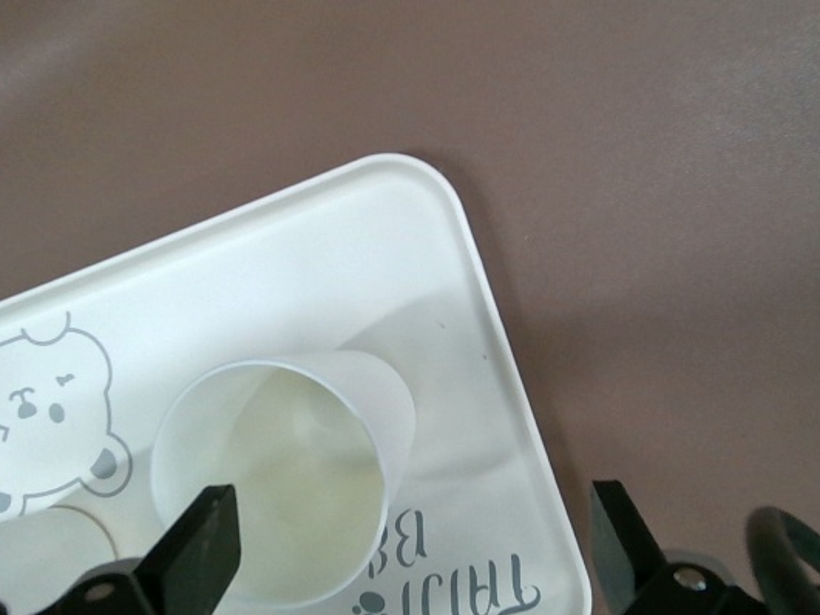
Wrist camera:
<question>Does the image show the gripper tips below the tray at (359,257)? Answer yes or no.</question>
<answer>Yes</answer>
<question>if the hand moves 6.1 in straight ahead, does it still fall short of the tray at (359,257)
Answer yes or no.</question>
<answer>No</answer>
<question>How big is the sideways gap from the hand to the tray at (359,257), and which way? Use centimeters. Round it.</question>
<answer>left 3</answer>
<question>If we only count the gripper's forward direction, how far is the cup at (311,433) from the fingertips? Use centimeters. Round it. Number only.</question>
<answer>9</answer>
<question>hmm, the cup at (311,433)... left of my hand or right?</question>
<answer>left</answer>
